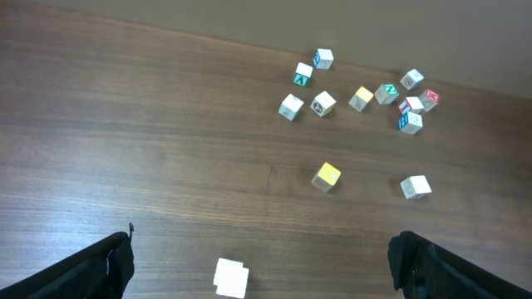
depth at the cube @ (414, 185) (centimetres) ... 44.4
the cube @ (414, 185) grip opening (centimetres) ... 3.9
